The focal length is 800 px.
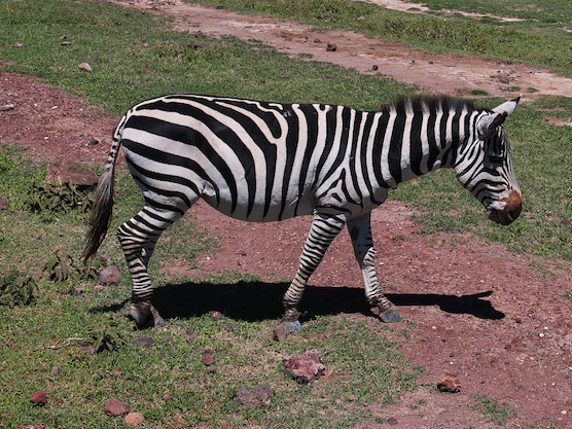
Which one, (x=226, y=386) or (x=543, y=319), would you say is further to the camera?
(x=543, y=319)

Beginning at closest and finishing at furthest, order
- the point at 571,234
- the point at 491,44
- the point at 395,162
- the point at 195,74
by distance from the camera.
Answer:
the point at 395,162 → the point at 571,234 → the point at 195,74 → the point at 491,44

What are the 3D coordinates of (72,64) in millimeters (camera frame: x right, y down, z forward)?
(-4051, -2851, 15309)

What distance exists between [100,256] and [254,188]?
240cm

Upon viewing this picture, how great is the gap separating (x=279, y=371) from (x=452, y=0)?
76.7ft

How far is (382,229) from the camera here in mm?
9493

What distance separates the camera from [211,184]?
691cm

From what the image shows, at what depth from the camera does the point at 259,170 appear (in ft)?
22.7

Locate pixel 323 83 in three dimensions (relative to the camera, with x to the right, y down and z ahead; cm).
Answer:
(71, -247, 1516)

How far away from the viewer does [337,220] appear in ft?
23.1

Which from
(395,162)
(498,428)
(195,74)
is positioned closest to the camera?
(498,428)

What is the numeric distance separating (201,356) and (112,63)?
10.1 meters

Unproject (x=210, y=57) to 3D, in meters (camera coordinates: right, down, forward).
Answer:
(-1.54, -3.20, 16.38)

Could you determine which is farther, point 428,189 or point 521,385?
point 428,189

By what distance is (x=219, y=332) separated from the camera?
7.17 metres

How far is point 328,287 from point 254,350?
61.2 inches

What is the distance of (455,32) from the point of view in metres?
21.4

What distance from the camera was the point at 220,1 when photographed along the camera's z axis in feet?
79.8

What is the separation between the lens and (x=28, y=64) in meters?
15.0

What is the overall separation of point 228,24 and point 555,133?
10488 mm

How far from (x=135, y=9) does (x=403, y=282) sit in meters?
15.7

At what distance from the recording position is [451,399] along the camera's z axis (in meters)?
6.26

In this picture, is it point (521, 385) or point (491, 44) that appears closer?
point (521, 385)
